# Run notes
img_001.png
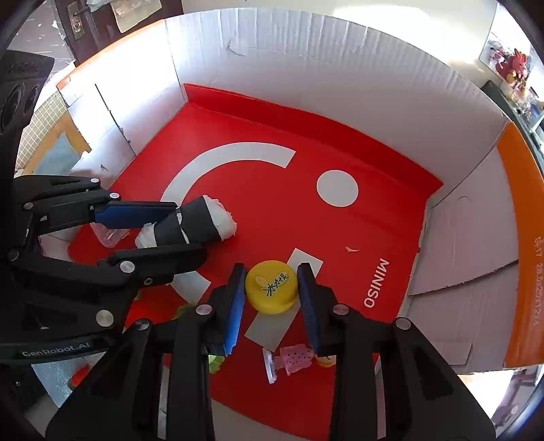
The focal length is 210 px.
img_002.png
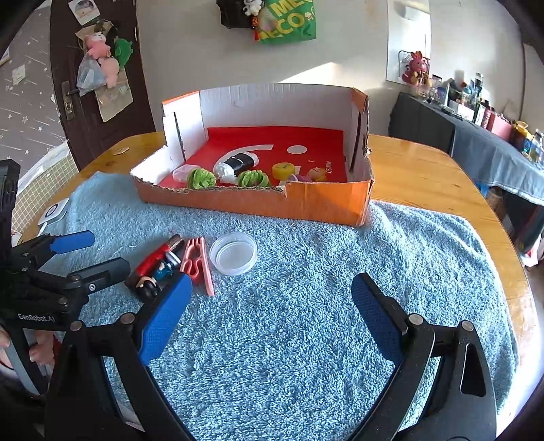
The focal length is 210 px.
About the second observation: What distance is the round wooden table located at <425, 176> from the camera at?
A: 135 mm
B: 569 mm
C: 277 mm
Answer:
C
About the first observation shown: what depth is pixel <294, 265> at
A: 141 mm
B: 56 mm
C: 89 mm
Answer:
A
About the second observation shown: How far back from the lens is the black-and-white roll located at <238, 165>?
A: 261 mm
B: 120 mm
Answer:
A
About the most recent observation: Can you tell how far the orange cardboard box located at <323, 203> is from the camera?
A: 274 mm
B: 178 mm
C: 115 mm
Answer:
B
